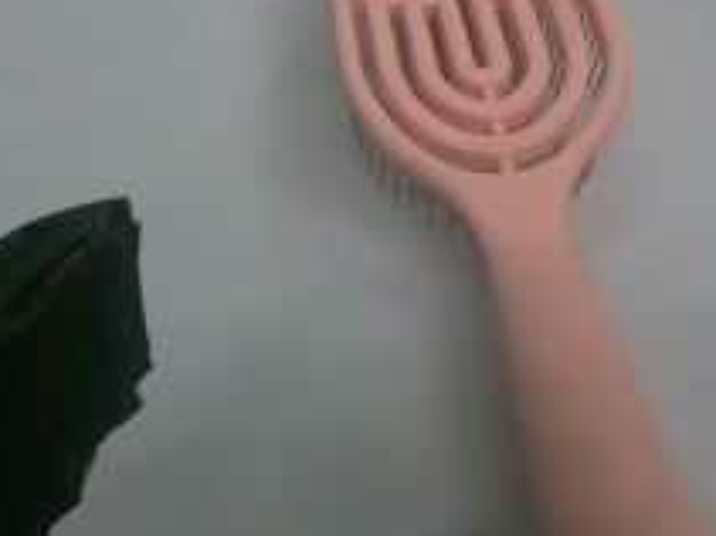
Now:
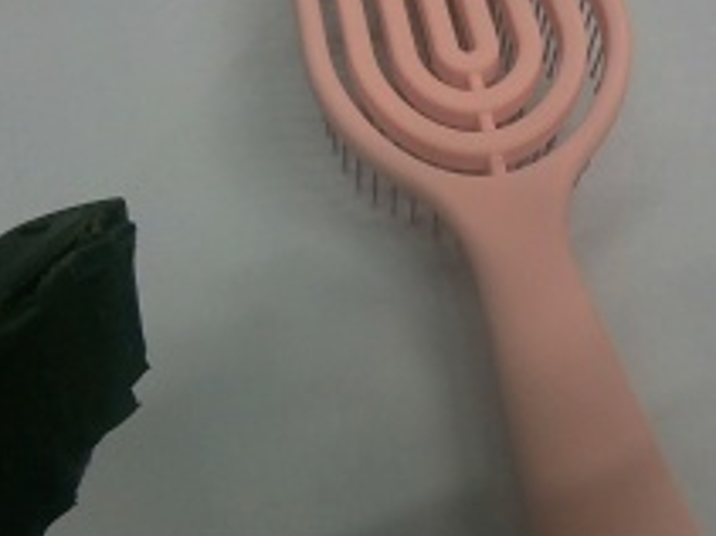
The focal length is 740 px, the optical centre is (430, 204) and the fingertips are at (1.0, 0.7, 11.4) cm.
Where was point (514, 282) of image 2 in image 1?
[519, 265]
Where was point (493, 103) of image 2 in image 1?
[504, 111]
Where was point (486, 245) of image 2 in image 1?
[496, 236]
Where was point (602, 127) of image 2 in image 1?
[601, 133]
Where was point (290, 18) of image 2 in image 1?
[327, 39]
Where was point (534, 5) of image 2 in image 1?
[543, 31]
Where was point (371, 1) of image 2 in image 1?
[399, 23]
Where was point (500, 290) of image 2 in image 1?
[506, 272]
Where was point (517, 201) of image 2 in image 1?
[524, 196]
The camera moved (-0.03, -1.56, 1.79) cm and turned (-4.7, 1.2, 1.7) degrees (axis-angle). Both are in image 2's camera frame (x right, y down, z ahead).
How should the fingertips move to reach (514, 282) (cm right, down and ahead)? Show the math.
Same point in image 1: (519, 265)
Lens distortion: small
Without the rotation = (519, 265) rotated by (4.7, -1.2, -1.7) degrees = (504, 202)
Disparity in y = 202 - 282 = -80 px
Pixels from centre = 202 - 204 = -2 px
Depth = (focal length · move down - pixels from centre · move ahead) / disparity = (740 · (-1.56) - (-2) · 1.79) / (-80) = (-1154.4 - (-3.58)) / (-80) = -1150.82 / (-80) = 14.4 cm
Right of the camera = (x - centre x) · depth / focal length = (514 - 430) · 14.4 / 740 = 1.6 cm
Down from the camera = (y - centre y) · depth / focal length = (282 - 204) · 14.4 / 740 = 1.5 cm
Offset = (right, down, depth) - fingertips = (1.6, 1.5, 14.4) - (1.0, 0.7, 11.4) = (0.6, 0.8, 3.0) cm
Would closing now pinch that exact spot? no
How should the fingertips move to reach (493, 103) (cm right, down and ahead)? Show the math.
Same point in image 1: (504, 111)
Lens distortion: small
Without the rotation = (504, 111) rotated by (4.7, -1.2, -1.7) degrees = (486, 47)
Disparity in y = 47 - 103 = -56 px
Pixels from centre = 47 - 204 = -157 px
Depth = (focal length · move down - pixels from centre · move ahead) / disparity = (740 · (-1.56) - (-157) · 1.79) / (-56) = (-1154.4 - (-281.03)) / (-56) = -873.37 / (-56) = 15.6 cm
Right of the camera = (x - centre x) · depth / focal length = (493 - 430) · 15.6 / 740 = 1.3 cm
Down from the camera = (y - centre y) · depth / focal length = (103 - 204) · 15.6 / 740 = -2.1 cm
Offset = (right, down, depth) - fingertips = (1.3, -2.1, 15.6) - (1.0, 0.7, 11.4) = (0.3, -2.8, 4.2) cm
Would closing now pinch that exact spot? no
